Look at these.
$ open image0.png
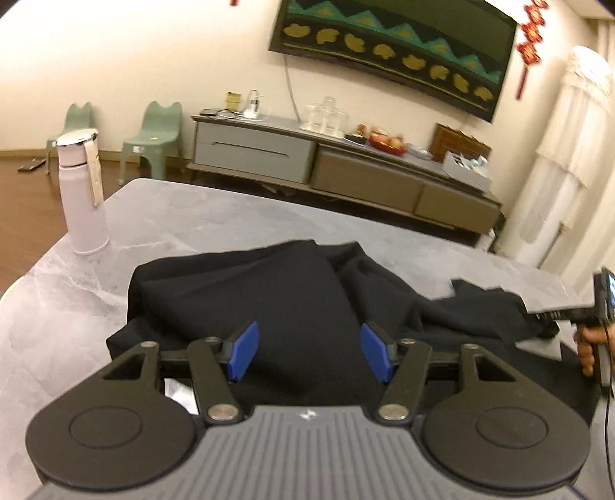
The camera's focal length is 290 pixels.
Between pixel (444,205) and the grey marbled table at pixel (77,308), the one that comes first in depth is the grey marbled table at pixel (77,308).
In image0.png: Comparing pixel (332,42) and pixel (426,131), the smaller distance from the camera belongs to pixel (332,42).
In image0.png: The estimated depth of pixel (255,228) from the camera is 1.6 feet.
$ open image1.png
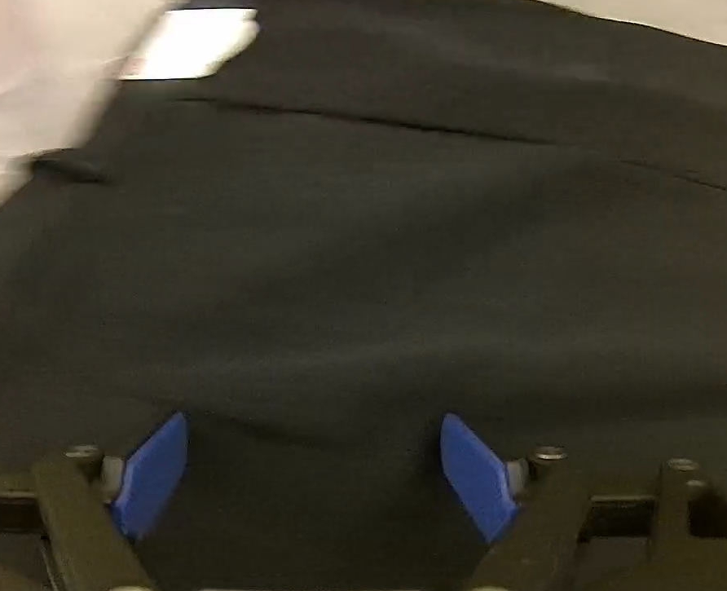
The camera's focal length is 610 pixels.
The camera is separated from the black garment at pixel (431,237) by 0.7 feet.
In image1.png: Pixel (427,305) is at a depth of 0.6 feet.
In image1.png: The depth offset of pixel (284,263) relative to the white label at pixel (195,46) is -0.3 feet.
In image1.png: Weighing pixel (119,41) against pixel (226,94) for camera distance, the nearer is pixel (226,94).
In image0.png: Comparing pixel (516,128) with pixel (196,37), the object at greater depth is pixel (516,128).
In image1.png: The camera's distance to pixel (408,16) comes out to 1.0 feet.
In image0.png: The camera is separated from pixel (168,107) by 4.5 feet.
